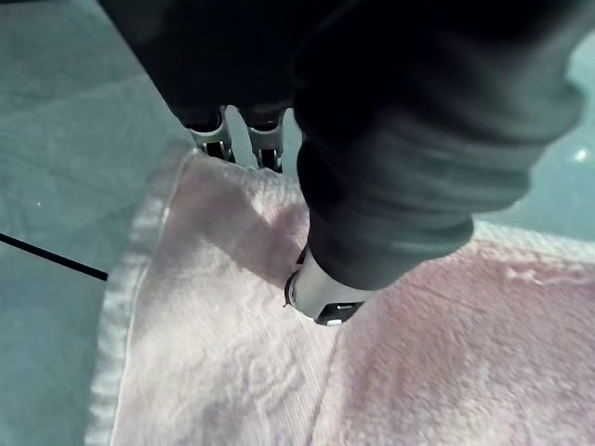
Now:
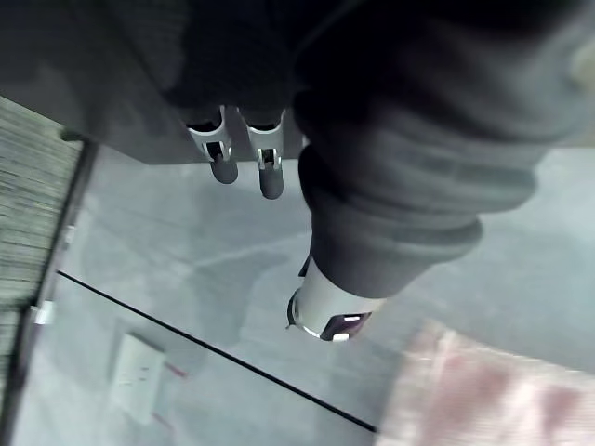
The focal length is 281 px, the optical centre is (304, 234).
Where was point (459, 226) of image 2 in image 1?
on the gripper
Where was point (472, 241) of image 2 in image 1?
on the gripper
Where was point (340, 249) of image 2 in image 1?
on the gripper
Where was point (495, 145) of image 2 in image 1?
on the gripper
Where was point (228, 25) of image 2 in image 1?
on the gripper
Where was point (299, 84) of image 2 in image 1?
on the gripper
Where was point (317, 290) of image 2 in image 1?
on the gripper
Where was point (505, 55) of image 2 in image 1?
on the gripper
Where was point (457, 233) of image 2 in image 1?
on the gripper
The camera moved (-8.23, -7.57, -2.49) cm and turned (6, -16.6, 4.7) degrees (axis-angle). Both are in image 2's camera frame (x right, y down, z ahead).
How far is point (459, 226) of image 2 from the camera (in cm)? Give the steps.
In image 1: it moves with the camera, so can't triangulate
Depth by eye ≈ 6.5 cm
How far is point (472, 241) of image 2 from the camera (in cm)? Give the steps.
In image 1: it moves with the camera, so can't triangulate
Depth by eye ≈ 7.2 cm
